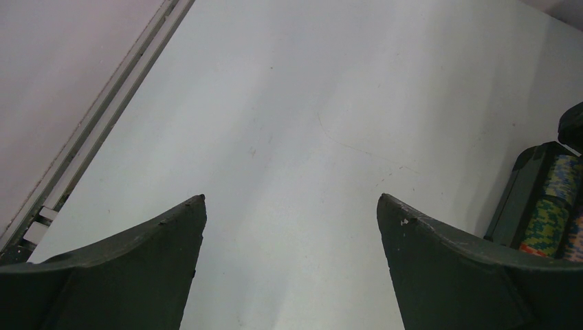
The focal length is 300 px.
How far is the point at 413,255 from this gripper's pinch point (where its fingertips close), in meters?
0.064

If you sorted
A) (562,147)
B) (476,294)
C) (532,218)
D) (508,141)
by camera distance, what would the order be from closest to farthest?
(476,294), (532,218), (562,147), (508,141)

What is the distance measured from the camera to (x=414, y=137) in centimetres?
42.9

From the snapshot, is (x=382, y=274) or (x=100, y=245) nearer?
(x=100, y=245)

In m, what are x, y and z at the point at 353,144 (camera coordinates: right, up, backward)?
(0.082, 0.030, -0.412)

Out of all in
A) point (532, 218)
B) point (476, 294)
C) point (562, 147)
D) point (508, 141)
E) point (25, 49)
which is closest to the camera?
point (476, 294)

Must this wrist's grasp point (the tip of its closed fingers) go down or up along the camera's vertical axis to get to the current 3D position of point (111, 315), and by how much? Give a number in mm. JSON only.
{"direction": "down", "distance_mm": 18}

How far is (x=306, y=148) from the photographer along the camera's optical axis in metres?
0.399

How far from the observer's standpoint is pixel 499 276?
0.201 ft

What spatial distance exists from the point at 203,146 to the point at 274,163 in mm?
94

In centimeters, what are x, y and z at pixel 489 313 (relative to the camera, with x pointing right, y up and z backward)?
(4.4, -3.3, -6.5)

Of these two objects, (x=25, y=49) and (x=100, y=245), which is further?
(x=25, y=49)

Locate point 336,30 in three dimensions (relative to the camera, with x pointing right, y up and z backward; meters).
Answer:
(0.066, 0.207, -0.451)

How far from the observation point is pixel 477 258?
0.071 m

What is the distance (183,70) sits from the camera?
40.0 cm

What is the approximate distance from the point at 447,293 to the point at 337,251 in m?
0.302

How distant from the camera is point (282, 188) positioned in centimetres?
38.2

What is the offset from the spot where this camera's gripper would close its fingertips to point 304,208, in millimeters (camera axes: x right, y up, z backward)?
(16, -36, -231)

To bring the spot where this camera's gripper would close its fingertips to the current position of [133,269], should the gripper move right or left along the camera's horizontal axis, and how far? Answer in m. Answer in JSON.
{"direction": "left", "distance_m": 0.043}

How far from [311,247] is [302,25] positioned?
0.324 metres

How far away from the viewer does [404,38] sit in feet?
1.534

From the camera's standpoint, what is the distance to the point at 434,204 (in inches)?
16.12

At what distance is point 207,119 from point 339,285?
0.270 m

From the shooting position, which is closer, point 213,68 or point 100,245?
point 100,245

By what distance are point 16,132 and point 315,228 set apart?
35.3cm

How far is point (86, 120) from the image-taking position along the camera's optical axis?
394 millimetres

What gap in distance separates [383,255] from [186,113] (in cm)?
31.6
